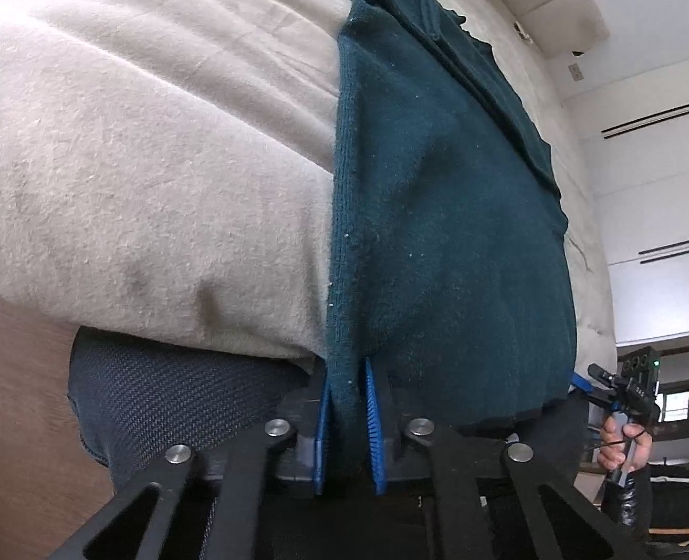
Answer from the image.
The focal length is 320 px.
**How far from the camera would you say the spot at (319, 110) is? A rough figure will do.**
15 cm

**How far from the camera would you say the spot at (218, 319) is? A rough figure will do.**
10 cm

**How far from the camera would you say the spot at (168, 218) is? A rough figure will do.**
9 cm

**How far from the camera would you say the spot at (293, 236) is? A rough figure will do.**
11 cm

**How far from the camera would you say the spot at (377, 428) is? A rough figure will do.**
8 cm

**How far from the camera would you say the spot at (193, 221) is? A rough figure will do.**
9 cm

